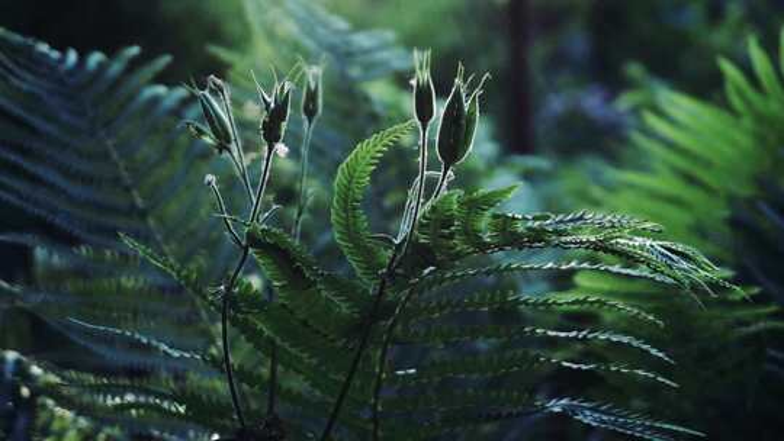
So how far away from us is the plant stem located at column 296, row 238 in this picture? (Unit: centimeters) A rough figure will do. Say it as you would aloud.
thirty-seven centimetres
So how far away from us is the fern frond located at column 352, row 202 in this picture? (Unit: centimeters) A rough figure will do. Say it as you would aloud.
thirty-three centimetres
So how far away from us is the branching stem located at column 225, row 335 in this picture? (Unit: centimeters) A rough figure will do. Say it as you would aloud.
thirty-two centimetres
